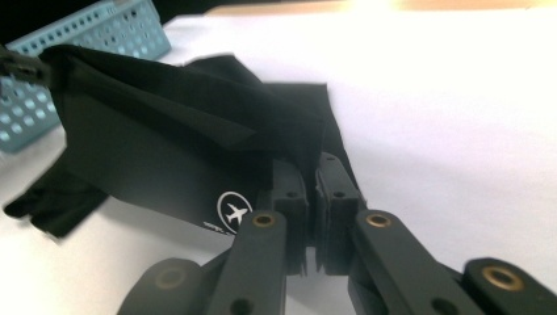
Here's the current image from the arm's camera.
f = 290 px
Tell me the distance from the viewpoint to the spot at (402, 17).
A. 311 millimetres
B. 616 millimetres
A.
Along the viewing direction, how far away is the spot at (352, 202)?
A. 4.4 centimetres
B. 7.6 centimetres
B.
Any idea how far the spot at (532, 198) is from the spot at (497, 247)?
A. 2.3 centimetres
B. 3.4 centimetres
B.
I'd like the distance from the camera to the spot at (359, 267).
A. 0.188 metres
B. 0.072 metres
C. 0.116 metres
B.
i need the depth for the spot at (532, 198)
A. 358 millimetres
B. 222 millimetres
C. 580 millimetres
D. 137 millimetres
D.
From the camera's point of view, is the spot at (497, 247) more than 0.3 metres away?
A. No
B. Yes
A.
